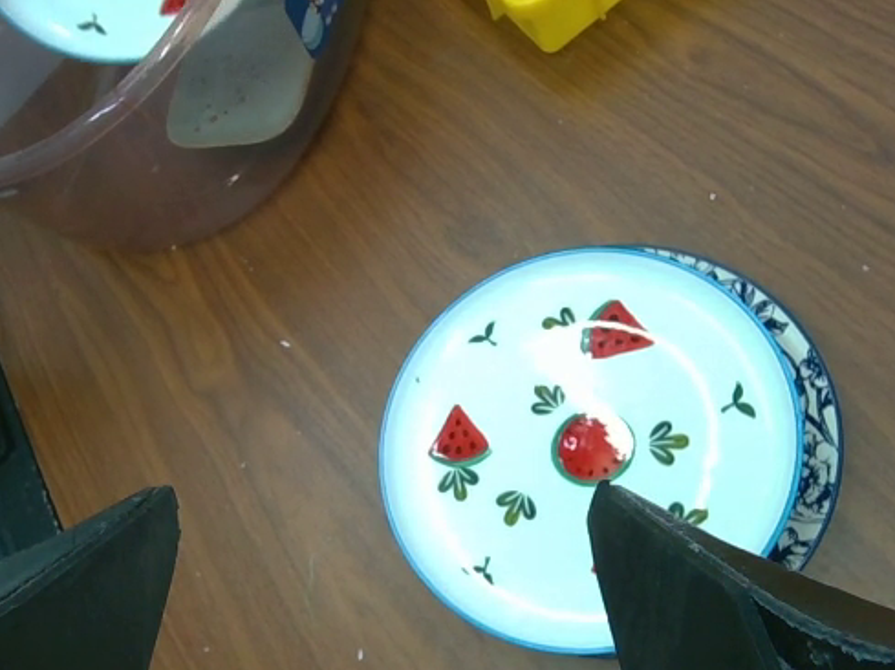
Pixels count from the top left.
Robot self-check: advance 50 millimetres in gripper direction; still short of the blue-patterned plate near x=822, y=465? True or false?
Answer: true
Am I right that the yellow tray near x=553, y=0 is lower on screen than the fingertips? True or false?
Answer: False.
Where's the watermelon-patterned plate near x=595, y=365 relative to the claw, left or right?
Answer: For the watermelon-patterned plate near x=595, y=365, it's right.
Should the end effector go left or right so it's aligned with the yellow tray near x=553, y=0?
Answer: My answer: right.
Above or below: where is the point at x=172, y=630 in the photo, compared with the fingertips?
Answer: The point at x=172, y=630 appears below the fingertips in the photo.
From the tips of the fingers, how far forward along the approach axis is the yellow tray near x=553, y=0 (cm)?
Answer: Something like 37.3 centimetres.
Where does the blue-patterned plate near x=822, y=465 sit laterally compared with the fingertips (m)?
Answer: Probably 0.200 metres to the right.
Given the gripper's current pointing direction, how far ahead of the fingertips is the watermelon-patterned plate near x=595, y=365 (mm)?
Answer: Approx. 177 millimetres.
